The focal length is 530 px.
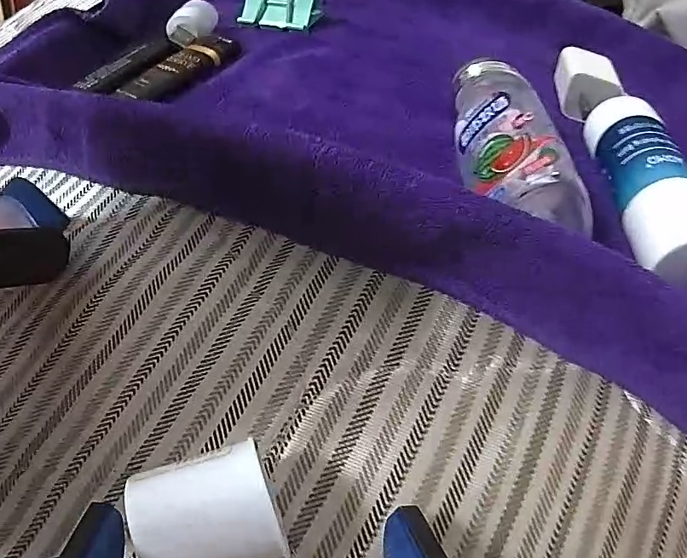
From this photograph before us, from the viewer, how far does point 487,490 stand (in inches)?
4.90

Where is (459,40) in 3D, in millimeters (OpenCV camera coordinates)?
(66, -131, 262)

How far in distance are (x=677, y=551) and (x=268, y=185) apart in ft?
0.53

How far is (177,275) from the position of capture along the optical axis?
0.17 meters

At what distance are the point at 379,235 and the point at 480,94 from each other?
7.2 cm

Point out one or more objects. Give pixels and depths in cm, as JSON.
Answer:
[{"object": "small white bottle", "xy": [206, 526], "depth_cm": 9.4}, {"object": "striped bedspread", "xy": [245, 347], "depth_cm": 15.0}]

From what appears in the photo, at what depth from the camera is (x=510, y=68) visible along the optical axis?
0.19 meters

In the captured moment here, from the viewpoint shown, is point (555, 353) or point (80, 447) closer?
point (80, 447)

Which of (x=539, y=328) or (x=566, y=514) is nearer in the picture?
(x=566, y=514)

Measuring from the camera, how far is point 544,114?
15.6 cm

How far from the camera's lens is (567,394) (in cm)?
14.1

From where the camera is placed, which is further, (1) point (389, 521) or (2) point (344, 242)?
(2) point (344, 242)

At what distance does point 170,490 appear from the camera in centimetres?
9.7

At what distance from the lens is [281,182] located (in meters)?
0.16

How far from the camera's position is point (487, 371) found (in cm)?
14.6

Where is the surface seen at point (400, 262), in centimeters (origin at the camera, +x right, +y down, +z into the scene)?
(1.7, -0.5, 16.0)

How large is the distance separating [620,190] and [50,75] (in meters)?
0.26

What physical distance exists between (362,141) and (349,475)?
5.04 inches
